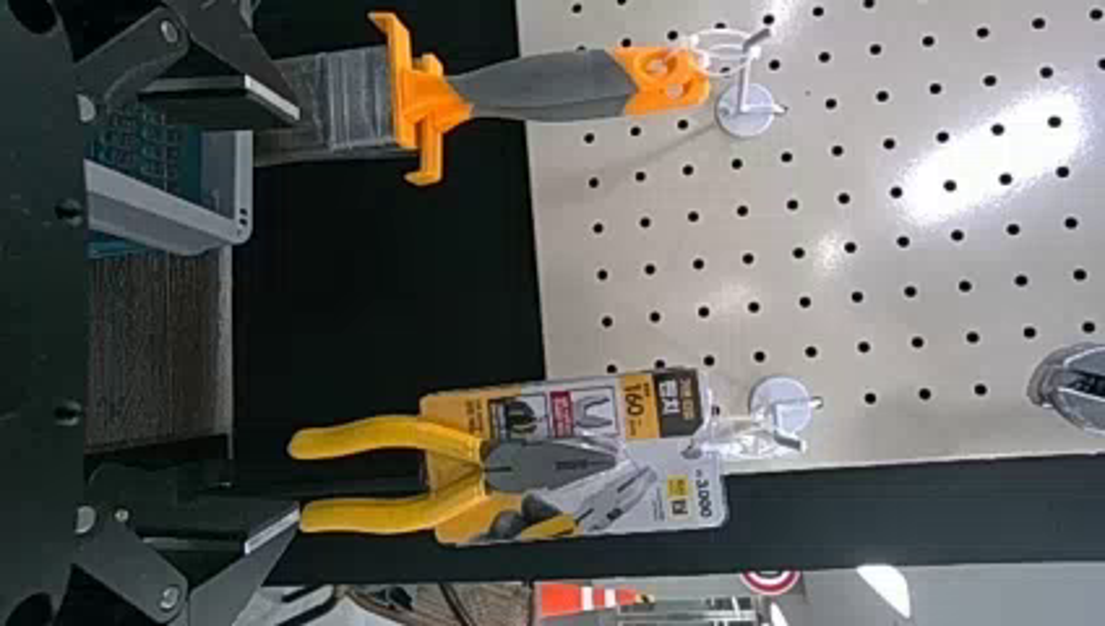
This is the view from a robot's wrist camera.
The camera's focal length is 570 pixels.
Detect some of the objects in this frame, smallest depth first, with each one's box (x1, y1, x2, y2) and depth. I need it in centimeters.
white pegboard: [519, 0, 1105, 470], 32.1 cm
white pegboard hook: [717, 29, 787, 138], 33.6 cm

